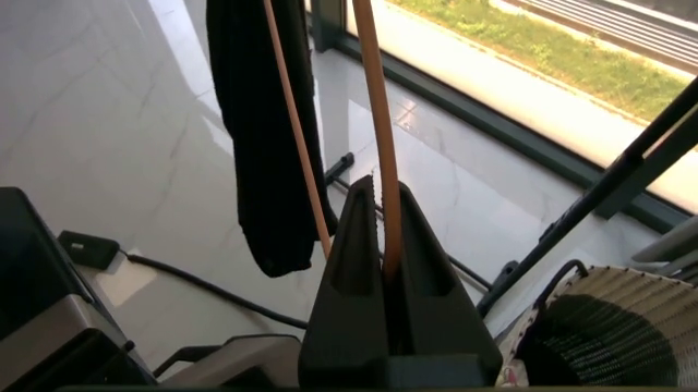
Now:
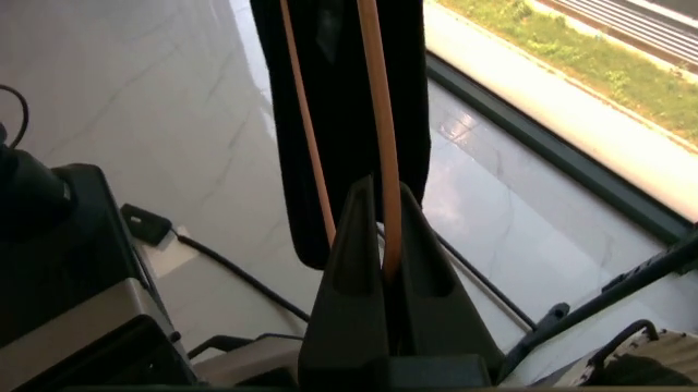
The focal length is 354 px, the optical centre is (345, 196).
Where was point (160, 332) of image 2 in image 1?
[111, 343]
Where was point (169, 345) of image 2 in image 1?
[123, 355]
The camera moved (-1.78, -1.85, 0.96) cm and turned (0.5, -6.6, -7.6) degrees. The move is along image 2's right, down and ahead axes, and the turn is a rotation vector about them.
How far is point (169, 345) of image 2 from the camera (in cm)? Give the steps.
In image 1: (123, 355)
Lens distortion: small
Without the rotation = (123, 355) rotated by (-0.5, 6.6, 7.6) degrees = (158, 322)
Shift in y = 322 - 345 = -23 px
Pixels from centre = 322 - 196 = 126 px
Depth = (focal length * move down - pixels from centre * move ahead) / shift = (354 * (-1.85) - 126 * 0.96) / (-23) = (-654.9 - 120.96) / (-23) = -775.86 / (-23) = 33.7 cm
